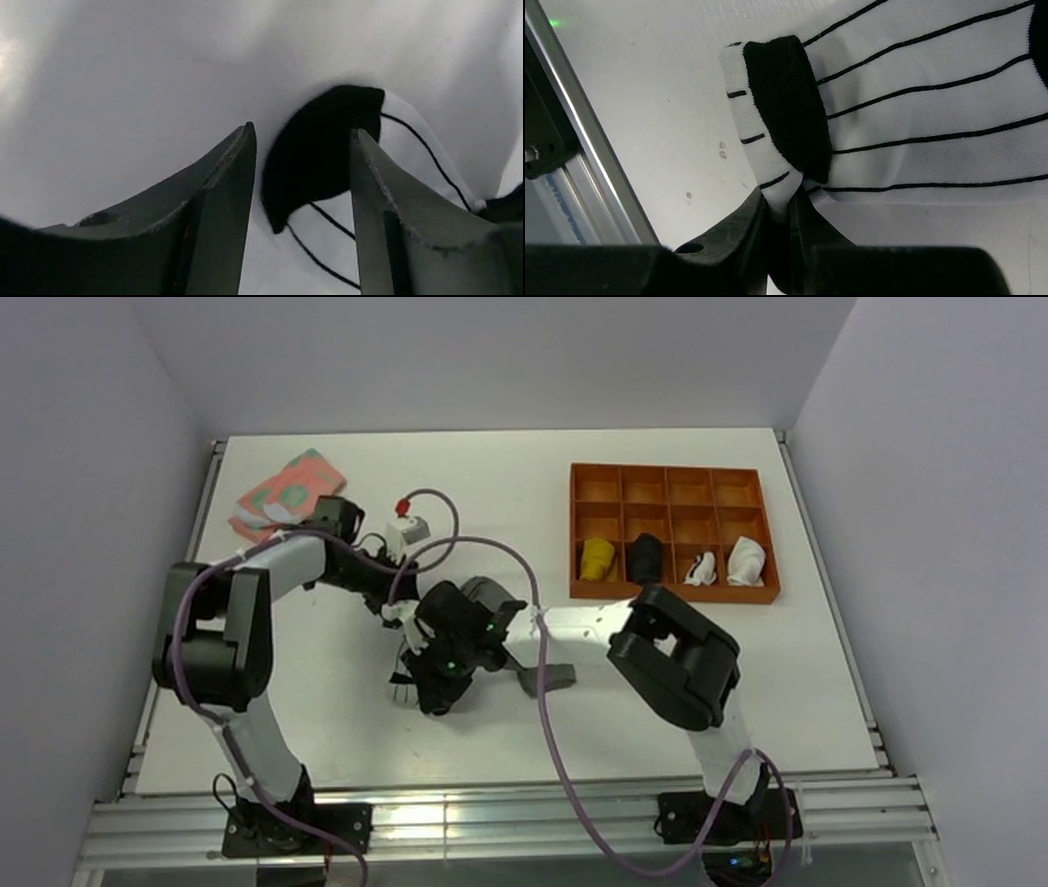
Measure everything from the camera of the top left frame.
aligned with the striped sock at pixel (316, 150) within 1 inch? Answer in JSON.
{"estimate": false}
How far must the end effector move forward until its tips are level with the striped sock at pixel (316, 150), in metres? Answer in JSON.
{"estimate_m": 0.017}
